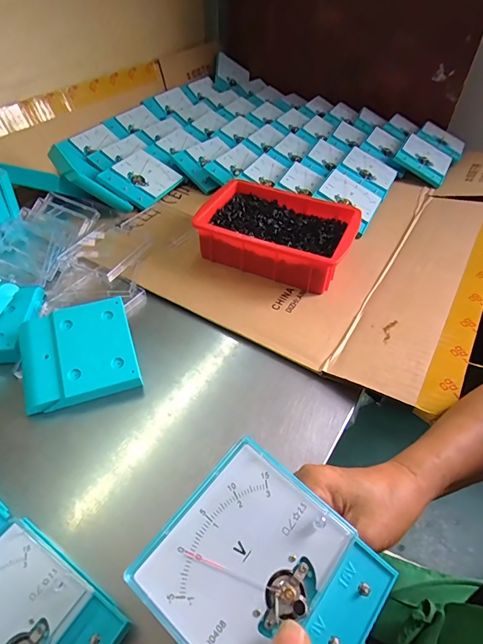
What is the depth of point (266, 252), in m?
0.50
